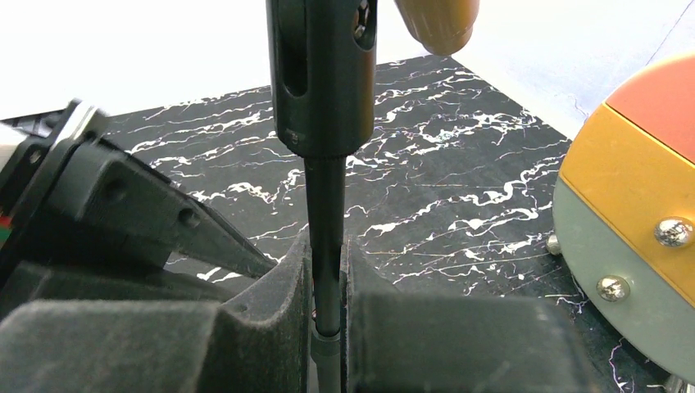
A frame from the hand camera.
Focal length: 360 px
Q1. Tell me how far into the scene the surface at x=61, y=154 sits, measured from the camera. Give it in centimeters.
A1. It's 11.1 centimeters away.

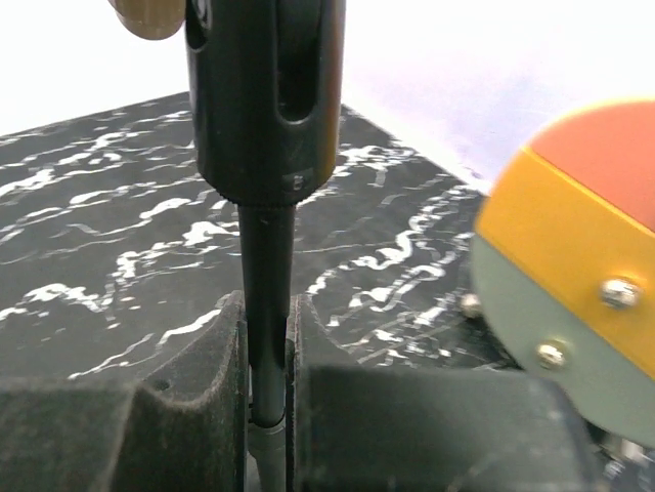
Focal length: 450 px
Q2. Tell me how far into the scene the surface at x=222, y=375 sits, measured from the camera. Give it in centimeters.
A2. It's 8.0 centimeters away.

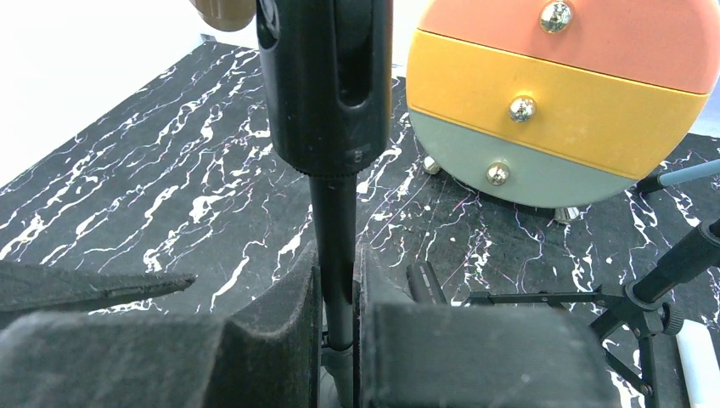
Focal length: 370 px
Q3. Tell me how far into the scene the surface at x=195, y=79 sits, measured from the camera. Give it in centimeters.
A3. It's 60.8 centimeters away.

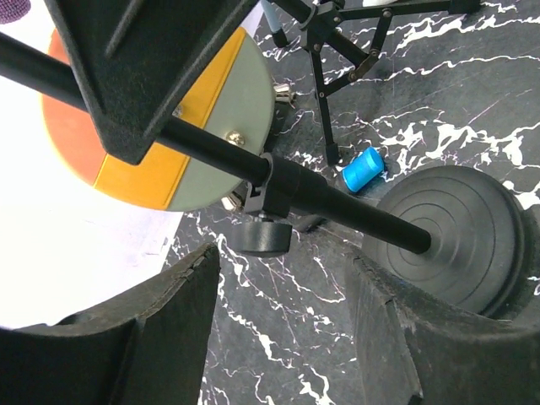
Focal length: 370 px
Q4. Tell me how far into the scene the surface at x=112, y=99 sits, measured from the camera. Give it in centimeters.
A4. It's 11.4 centimeters away.

